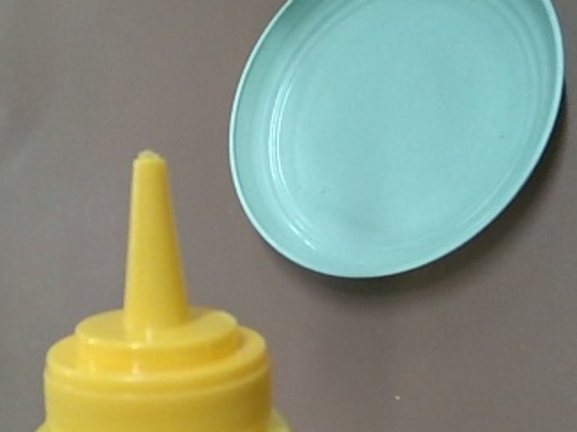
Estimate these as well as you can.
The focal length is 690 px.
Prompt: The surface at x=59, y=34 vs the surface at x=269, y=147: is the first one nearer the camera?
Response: no

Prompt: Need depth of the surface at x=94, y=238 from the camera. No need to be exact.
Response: Close to 0.53 metres.

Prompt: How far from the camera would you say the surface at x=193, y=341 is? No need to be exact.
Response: About 0.10 metres from the camera.

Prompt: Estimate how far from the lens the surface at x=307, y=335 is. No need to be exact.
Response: 0.41 metres from the camera.

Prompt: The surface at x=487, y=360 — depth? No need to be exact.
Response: 0.35 metres.

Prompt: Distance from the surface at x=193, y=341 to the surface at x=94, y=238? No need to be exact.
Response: Just about 0.46 metres.

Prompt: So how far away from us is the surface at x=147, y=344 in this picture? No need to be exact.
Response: That's 0.09 metres.

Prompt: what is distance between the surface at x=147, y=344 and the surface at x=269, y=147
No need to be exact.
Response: Somewhere around 0.36 metres.

